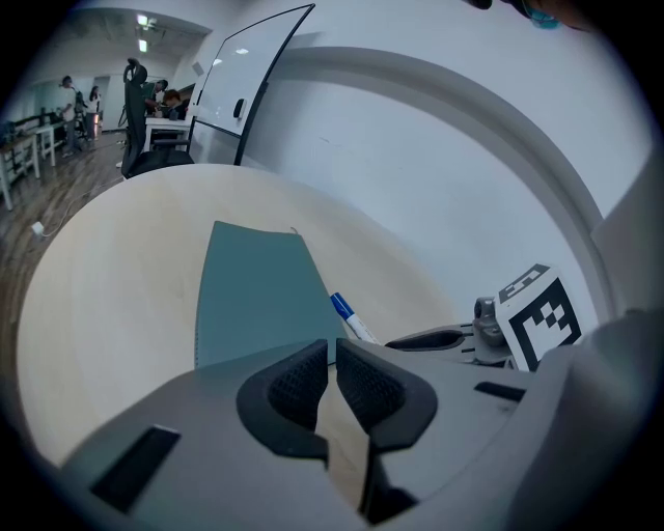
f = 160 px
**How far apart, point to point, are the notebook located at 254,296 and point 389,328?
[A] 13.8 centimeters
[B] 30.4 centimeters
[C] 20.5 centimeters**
C

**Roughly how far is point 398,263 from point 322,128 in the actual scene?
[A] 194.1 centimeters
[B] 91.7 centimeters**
B

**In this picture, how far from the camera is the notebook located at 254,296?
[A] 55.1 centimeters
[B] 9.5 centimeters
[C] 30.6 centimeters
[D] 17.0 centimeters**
D

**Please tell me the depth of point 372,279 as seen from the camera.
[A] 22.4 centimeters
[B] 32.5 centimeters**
B

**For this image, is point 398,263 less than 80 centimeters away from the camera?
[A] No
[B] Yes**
B

